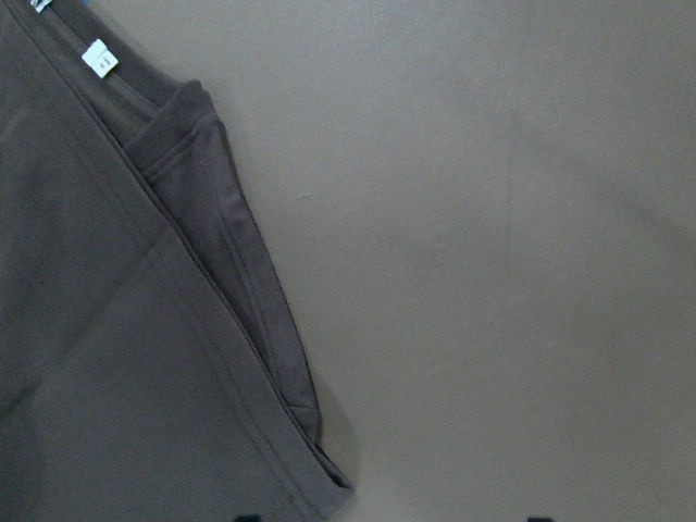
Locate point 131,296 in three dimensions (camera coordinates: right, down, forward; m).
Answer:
(-0.104, 0.018, 0.240)

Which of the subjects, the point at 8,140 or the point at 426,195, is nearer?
the point at 426,195

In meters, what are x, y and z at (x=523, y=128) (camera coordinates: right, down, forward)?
(0.065, -0.049, 0.189)

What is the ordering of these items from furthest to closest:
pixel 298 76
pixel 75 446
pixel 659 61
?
pixel 75 446, pixel 298 76, pixel 659 61

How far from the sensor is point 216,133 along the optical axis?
0.744 feet

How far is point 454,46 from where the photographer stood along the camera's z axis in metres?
0.198

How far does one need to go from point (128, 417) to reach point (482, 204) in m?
0.188

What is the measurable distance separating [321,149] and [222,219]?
0.055 metres

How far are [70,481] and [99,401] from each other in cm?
4.5

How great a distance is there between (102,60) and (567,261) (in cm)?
23.4

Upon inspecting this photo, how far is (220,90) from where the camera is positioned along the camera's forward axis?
9.05 inches

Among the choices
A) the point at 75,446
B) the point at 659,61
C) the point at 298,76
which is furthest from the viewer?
the point at 75,446

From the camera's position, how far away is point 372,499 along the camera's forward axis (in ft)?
0.666

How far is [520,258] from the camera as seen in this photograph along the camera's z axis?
188 millimetres

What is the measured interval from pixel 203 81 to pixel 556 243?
0.555 ft

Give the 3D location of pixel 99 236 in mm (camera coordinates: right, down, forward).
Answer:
(-122, -11, 246)

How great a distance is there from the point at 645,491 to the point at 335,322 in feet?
0.416

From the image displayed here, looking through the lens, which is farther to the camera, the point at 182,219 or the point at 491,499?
the point at 182,219

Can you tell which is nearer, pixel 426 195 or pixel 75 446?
pixel 426 195

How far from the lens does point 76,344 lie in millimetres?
249

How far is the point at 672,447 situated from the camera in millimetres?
172

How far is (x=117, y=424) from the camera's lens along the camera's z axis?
0.240m

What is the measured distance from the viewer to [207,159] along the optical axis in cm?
22.9
